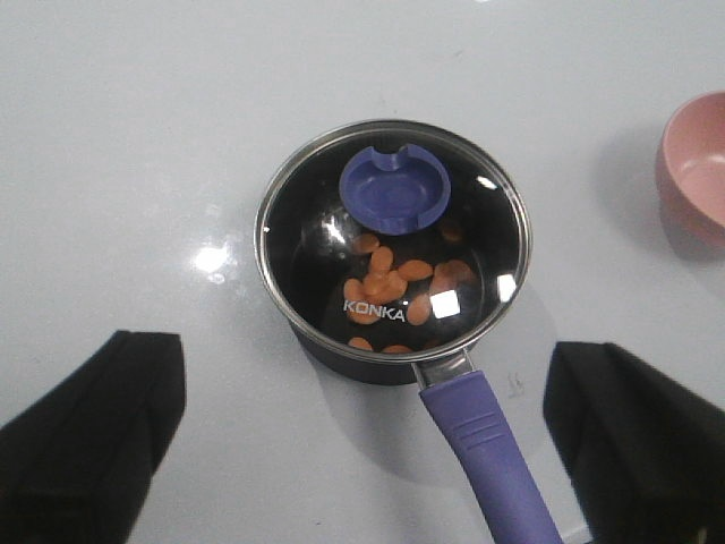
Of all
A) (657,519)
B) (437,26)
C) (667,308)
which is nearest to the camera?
(657,519)

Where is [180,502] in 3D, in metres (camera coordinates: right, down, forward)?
(-0.117, 0.163, 0.357)

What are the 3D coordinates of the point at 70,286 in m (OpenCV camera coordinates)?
(-0.223, 0.030, 0.426)

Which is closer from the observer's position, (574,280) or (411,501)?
(411,501)

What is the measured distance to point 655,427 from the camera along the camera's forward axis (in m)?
0.079

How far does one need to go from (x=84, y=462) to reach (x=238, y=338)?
34.2cm

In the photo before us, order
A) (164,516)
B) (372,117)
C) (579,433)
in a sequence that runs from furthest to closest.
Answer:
(372,117)
(164,516)
(579,433)

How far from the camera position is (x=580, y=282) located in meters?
0.424

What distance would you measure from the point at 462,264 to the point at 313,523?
0.198m

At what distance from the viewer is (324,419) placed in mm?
380

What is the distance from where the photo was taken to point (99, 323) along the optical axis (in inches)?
16.22

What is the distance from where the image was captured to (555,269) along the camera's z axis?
0.429m

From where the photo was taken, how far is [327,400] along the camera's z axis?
1.265 ft

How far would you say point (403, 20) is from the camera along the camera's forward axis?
0.554m

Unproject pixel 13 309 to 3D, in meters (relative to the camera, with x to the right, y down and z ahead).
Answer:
(-0.261, 0.047, 0.418)

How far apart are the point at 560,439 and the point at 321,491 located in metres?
0.296

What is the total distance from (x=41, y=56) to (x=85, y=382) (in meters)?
0.561

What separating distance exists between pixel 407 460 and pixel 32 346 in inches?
10.99

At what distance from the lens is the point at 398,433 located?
1.233 feet

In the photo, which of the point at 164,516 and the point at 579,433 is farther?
the point at 164,516

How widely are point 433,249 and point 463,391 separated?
0.135 metres

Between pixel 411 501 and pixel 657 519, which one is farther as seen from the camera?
pixel 411 501

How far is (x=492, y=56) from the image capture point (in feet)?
1.748
